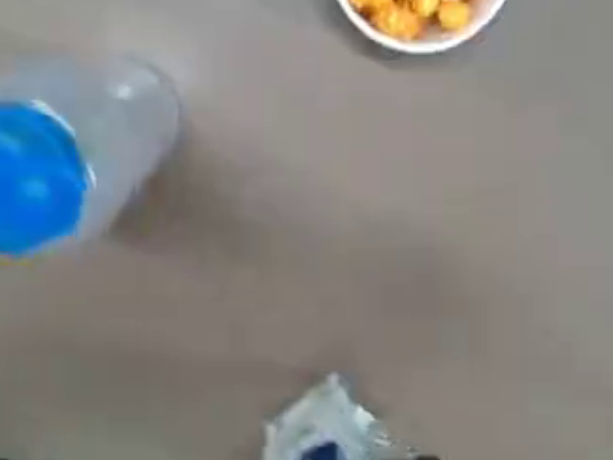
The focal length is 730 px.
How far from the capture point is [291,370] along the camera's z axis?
586 mm

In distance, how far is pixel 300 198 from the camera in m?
0.550

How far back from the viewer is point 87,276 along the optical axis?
558 millimetres

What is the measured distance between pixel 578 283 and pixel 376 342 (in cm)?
16.3

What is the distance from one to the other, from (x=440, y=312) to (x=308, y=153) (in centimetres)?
16.3

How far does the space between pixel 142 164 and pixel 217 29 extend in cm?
16.4

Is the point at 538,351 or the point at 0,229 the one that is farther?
the point at 538,351

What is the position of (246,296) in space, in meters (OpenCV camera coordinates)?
(-0.048, 0.052, 0.569)

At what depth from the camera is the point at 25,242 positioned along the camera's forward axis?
30.0cm

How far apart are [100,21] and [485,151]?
0.964 feet

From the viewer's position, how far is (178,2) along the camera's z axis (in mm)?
510

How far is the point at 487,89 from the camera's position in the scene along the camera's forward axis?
21.11 inches

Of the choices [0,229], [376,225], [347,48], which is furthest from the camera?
[376,225]

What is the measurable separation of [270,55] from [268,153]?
7.1cm

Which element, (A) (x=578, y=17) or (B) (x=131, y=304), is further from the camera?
(B) (x=131, y=304)

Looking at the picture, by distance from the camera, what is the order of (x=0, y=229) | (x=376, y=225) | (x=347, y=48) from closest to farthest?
(x=0, y=229) < (x=347, y=48) < (x=376, y=225)

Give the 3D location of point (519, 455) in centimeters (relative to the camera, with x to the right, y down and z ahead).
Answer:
(17.7, 18.9, 61.6)

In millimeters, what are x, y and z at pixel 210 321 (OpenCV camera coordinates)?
(-77, 72, 572)

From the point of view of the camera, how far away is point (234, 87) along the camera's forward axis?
527 millimetres

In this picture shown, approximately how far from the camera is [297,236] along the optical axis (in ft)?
1.829

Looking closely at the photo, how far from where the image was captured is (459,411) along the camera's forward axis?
23.74 inches

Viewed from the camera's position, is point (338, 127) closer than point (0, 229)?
No

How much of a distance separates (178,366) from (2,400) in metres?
0.149
